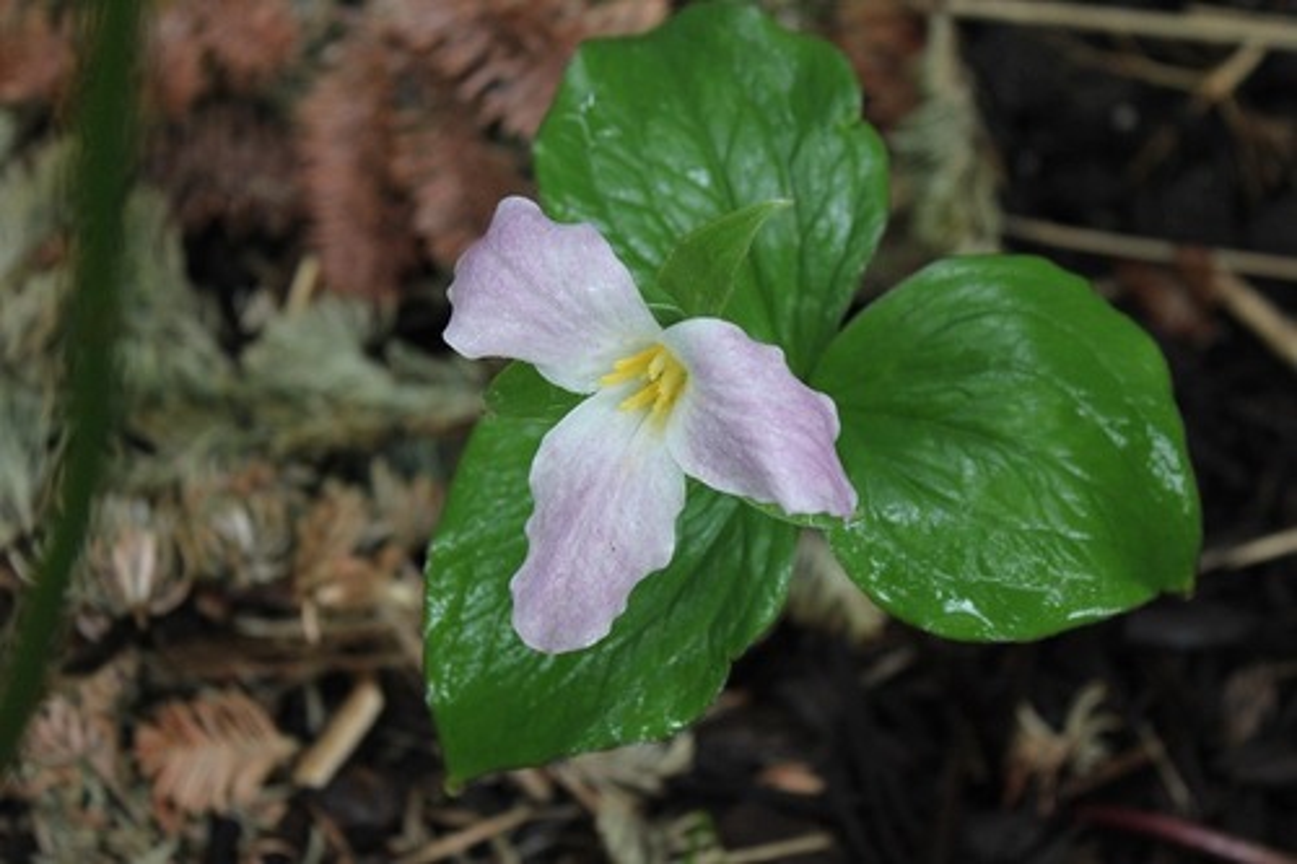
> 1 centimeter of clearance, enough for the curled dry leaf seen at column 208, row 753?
no
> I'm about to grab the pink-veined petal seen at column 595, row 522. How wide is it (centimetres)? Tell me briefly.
About 2.7 centimeters, judging by the image.
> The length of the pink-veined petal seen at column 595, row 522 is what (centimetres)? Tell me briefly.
around 5.1 centimeters
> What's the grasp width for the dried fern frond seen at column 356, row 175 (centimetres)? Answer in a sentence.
I'd estimate 2.2 centimeters.
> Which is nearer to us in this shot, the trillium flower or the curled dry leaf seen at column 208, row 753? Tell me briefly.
The trillium flower, I think.
